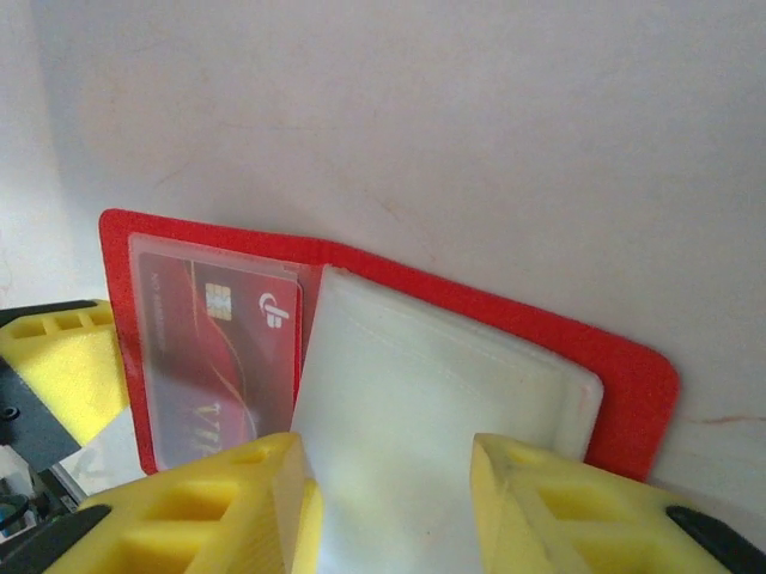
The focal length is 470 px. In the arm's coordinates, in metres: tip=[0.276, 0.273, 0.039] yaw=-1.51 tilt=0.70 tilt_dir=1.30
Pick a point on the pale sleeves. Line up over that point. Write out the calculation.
Pale sleeves: pixel (420, 407)
Where the gripper would land: (450, 407)
Error right in the image ≈ -0.008 m
Error up in the image ≈ -0.003 m
Image right, in the arm's axes = (cos(yaw), sin(yaw)) = (cos(-1.51), sin(-1.51)) = (0.061, -0.998)
Image up, in the arm's axes = (-sin(yaw), cos(yaw)) = (0.998, 0.061)
Move = error right * image right + error up * image up = -0.008 * (0.061, -0.998) + (-0.003) * (0.998, 0.061) = (-0.003, 0.008) m
New position = tip + move = (0.276, 0.273) + (-0.003, 0.008) = (0.273, 0.281) m
Length of the move = sqrt((-0.003)^2 + 0.008^2) = 0.009 m
Lined up to begin with (within 0.02 m)? 0.009 < 0.02, so yes
